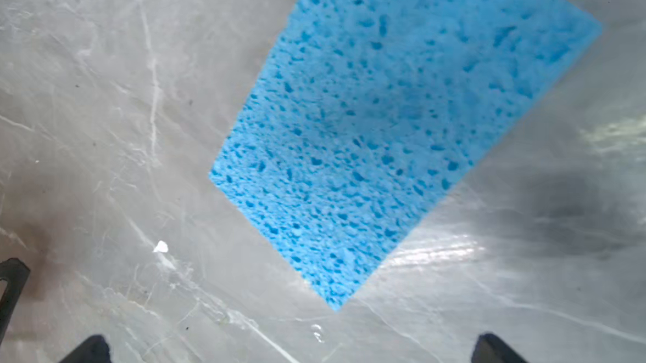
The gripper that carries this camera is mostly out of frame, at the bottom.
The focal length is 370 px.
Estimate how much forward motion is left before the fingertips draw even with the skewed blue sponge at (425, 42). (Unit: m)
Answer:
0.051 m forward.
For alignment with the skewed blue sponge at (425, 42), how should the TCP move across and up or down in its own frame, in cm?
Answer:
Move the gripper 4.0 cm right and 6.4 cm up.
